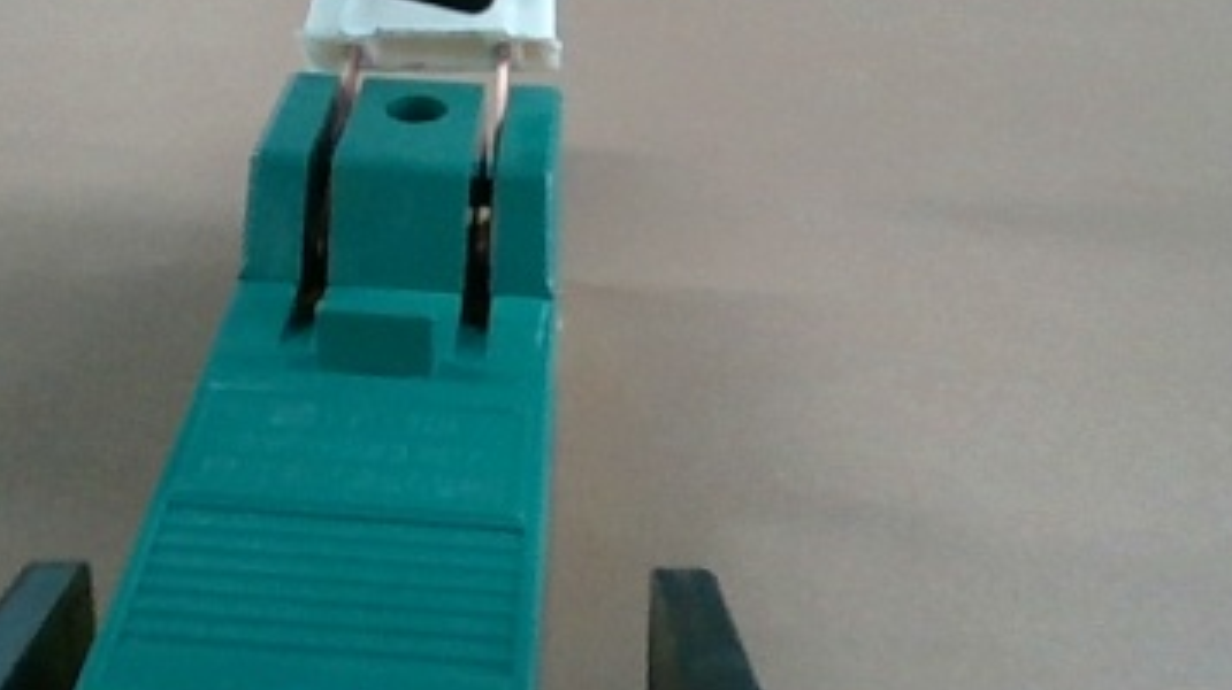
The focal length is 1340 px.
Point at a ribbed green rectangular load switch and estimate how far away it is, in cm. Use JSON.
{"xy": [312, 671], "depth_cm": 12.7}
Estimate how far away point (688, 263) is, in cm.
24.6
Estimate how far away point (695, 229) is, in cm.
25.5
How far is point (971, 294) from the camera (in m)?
0.239
